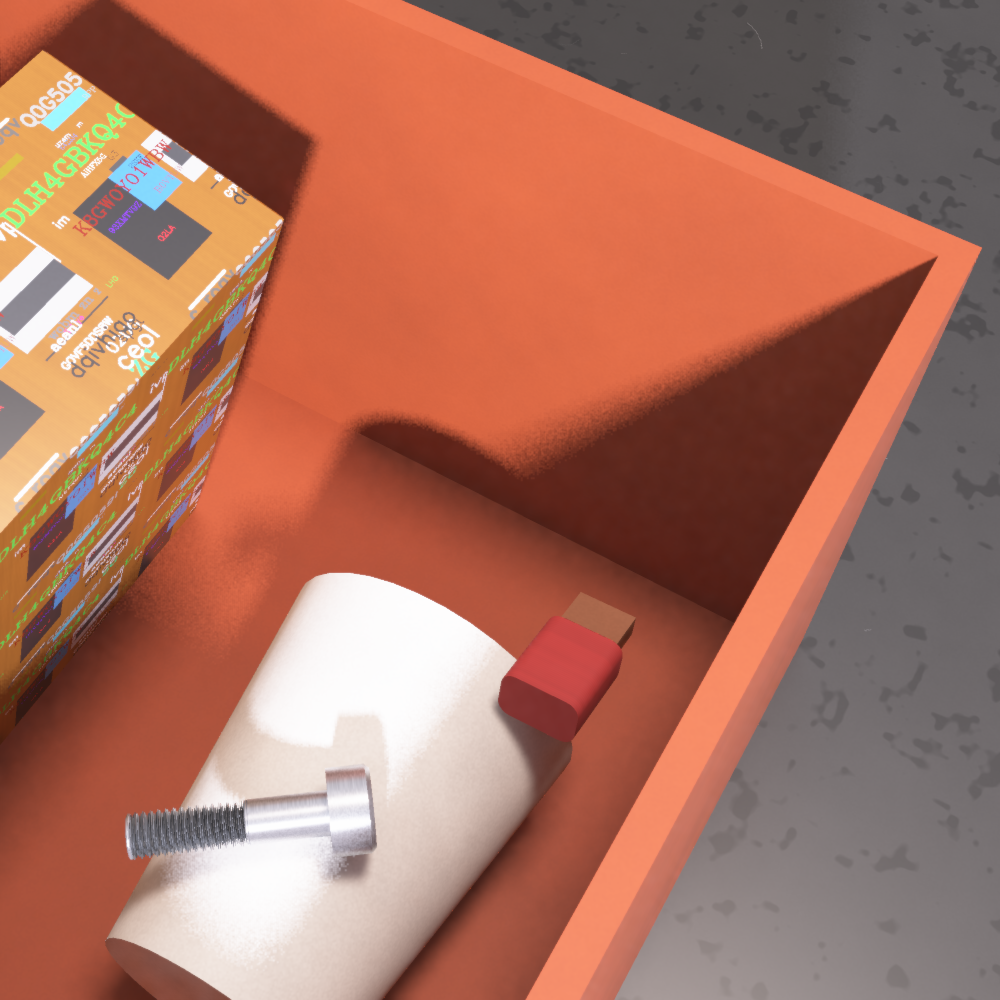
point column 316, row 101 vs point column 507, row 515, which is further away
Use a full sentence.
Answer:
For point column 316, row 101 versus point column 507, row 515, the deeper object is point column 507, row 515.
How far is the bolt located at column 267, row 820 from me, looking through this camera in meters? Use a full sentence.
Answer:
Looking through the camera, the bolt located at column 267, row 820 is about 0.325 metres away.
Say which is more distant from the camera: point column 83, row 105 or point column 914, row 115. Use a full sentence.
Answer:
Comparing how far point column 83, row 105 and point column 914, row 115 are from the camera, the farther is point column 914, row 115.
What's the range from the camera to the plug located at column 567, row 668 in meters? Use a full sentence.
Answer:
From the lens, the plug located at column 567, row 668 is about 0.352 metres away.
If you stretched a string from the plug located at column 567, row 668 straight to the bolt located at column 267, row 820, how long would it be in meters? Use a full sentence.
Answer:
The bolt located at column 267, row 820 lies at a distance from the plug located at column 567, row 668 of about 0.075 metres.
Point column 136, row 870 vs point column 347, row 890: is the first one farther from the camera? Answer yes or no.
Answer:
Yes
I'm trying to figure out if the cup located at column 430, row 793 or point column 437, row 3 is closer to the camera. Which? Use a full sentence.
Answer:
Between the cup located at column 430, row 793 and point column 437, row 3, the one that comes first in depth is the cup located at column 430, row 793.
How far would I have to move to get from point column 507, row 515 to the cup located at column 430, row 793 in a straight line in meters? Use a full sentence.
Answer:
Measured point to point, point column 507, row 515 and the cup located at column 430, row 793 are 0.140 metres apart.
